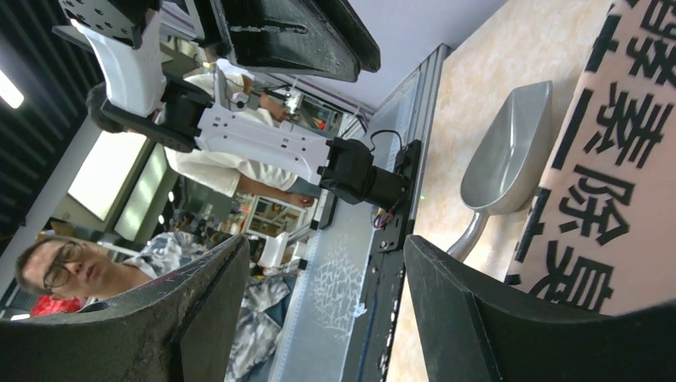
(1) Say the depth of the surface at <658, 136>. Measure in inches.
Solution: 4 in
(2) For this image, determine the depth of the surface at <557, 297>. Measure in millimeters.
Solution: 111 mm
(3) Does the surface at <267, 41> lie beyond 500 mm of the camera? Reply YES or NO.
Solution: NO
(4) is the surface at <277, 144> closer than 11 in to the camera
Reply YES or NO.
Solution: NO
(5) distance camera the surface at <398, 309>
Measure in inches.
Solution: 19 in
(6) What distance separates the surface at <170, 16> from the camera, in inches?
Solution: 28 in
